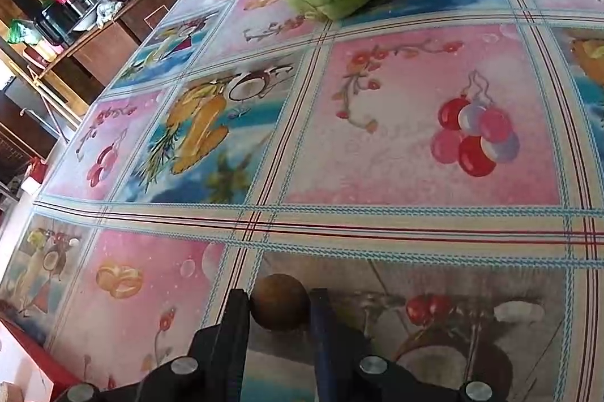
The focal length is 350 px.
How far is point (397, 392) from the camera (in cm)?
6.4
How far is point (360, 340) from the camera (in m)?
0.087
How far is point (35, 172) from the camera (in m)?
2.636
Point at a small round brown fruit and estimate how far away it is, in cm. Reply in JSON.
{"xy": [281, 301], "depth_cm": 11.1}
